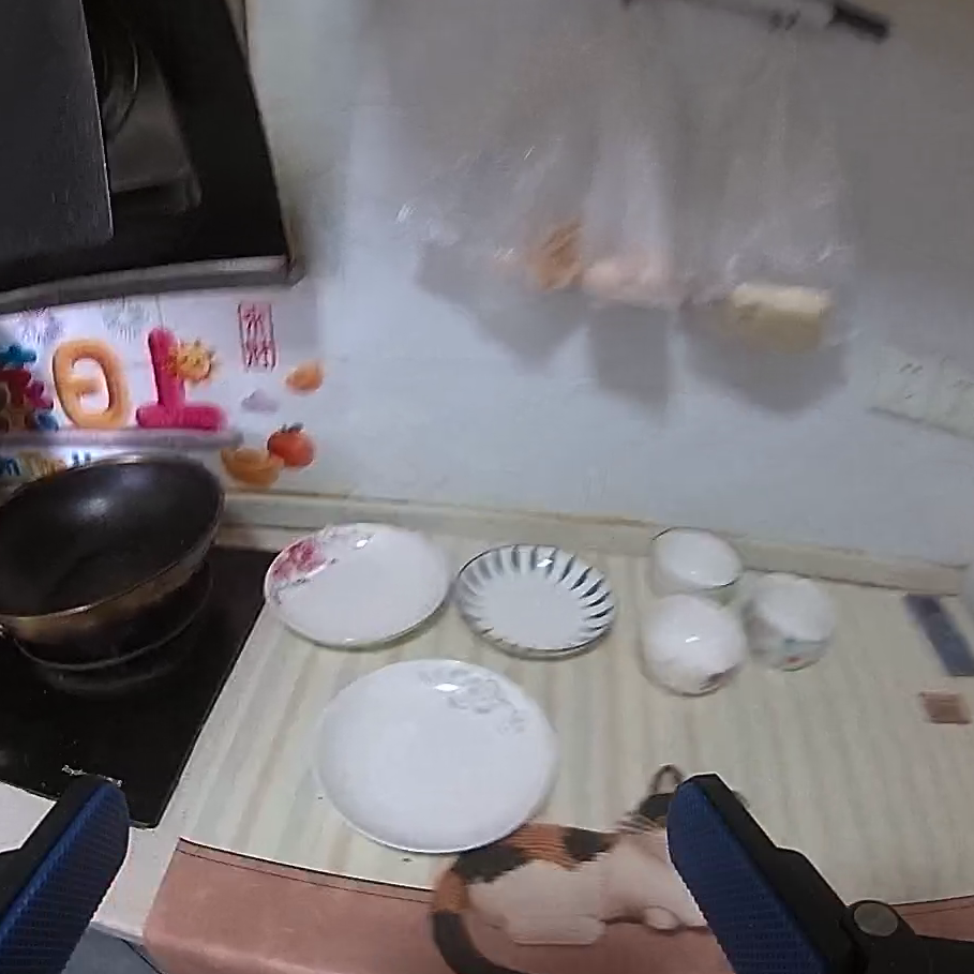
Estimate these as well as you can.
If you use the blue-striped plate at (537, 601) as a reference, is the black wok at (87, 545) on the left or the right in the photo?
left
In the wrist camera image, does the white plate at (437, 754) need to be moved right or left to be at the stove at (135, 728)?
left
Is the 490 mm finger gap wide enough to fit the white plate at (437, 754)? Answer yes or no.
yes
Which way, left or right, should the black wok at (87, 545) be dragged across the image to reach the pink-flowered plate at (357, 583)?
right
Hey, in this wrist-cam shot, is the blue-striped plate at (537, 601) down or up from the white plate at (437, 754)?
up
